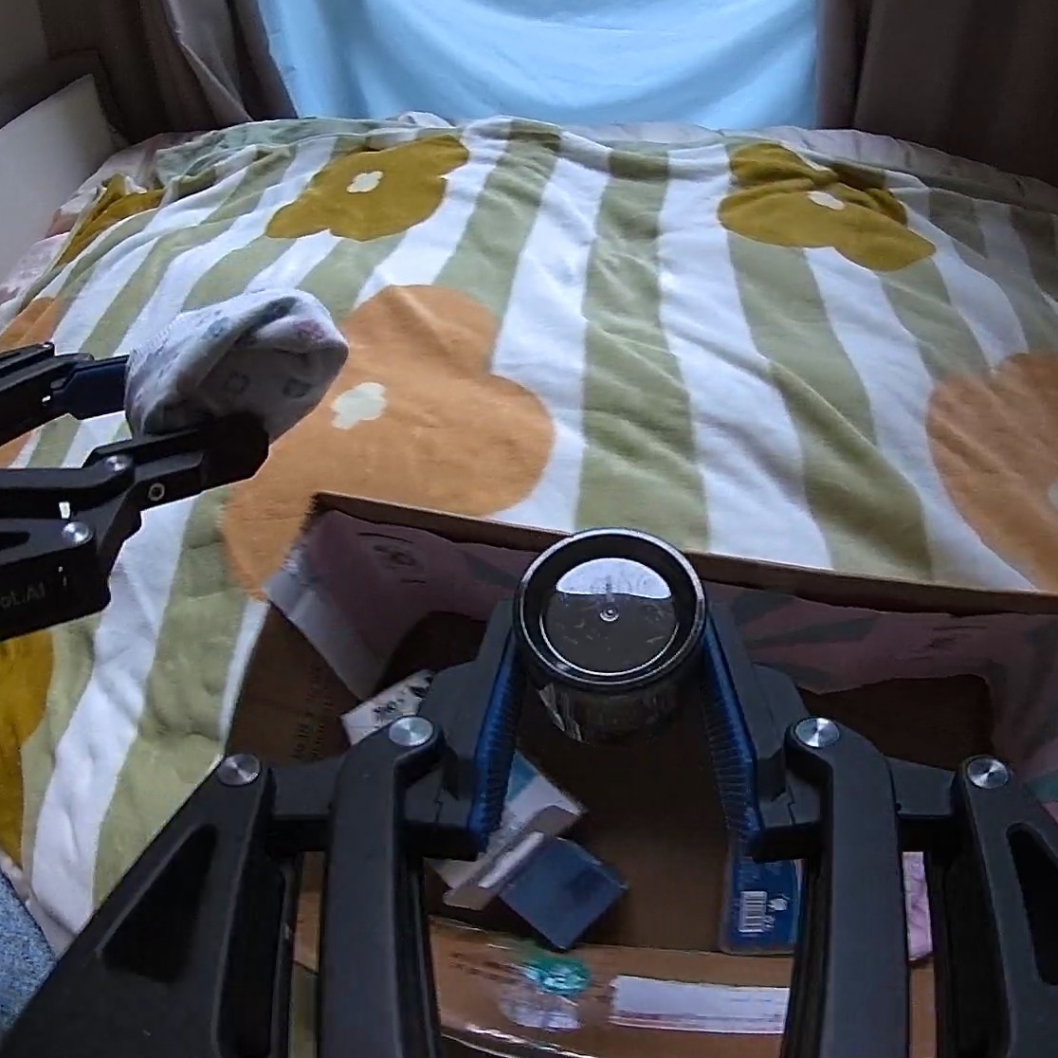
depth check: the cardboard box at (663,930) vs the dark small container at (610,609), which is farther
the cardboard box

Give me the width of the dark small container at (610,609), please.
0.032 m

